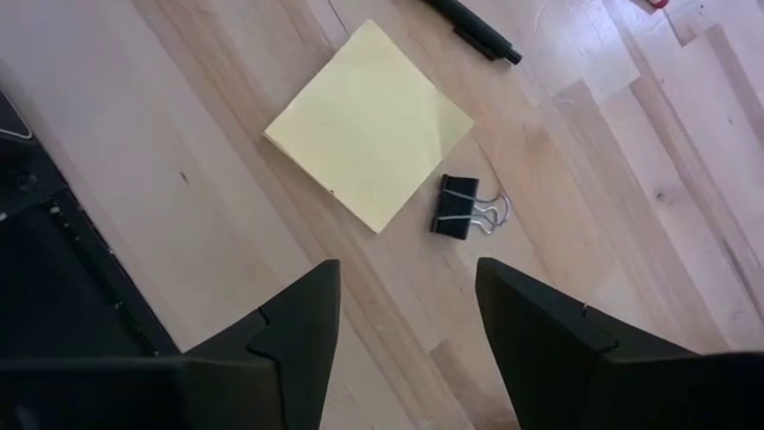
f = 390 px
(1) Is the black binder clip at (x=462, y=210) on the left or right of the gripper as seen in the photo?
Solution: I'm going with right.
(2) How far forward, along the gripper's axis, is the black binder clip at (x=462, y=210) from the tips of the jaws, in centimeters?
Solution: Still 9.9 centimeters.
